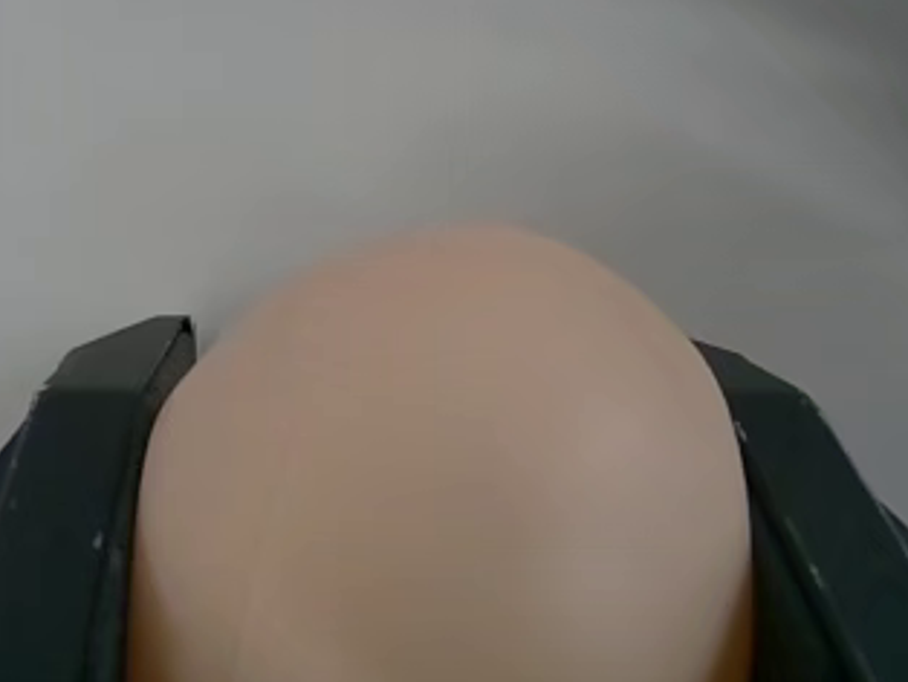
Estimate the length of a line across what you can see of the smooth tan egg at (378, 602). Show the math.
Real span ≈ 3.4 cm
Endpoints: (134, 602), (747, 602)
Apparent span = 747 − 134 = 613 px
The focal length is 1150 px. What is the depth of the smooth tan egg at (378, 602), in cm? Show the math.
Distance from the camera = focal length × real span / apparent span = 1150 × 3.4 / 613 = 6.4 cm
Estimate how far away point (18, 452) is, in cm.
6.8
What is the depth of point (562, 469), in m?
0.062
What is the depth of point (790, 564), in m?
0.062
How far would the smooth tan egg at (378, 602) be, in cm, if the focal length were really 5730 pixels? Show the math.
Distance from the camera = focal length × real span / apparent span = 5730 × 3.4 / 613 = 31.8 cm
